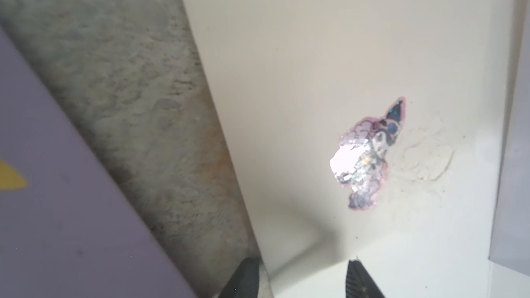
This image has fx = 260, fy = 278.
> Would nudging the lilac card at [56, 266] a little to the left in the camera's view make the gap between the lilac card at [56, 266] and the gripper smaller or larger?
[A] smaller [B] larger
B
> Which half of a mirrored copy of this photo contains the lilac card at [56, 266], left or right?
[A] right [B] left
A
